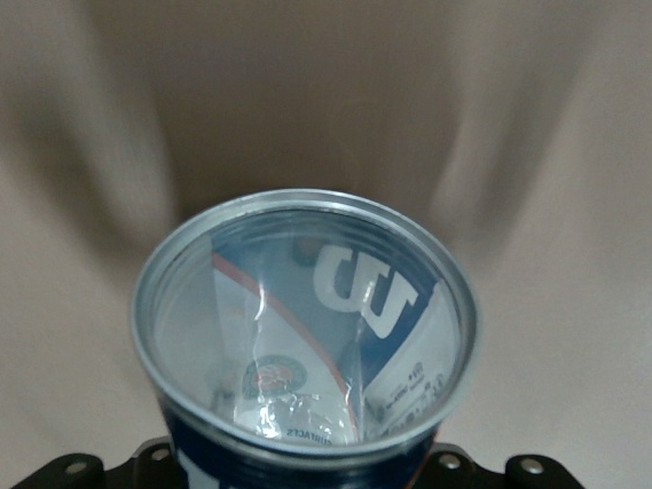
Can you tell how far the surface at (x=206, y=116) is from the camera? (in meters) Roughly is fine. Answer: Close to 0.11 m.
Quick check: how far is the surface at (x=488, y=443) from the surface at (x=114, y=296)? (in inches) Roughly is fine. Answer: About 8 in.
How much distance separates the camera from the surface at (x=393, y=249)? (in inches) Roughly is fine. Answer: Estimated at 5 in.
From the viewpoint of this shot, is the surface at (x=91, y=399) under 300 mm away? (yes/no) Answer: yes
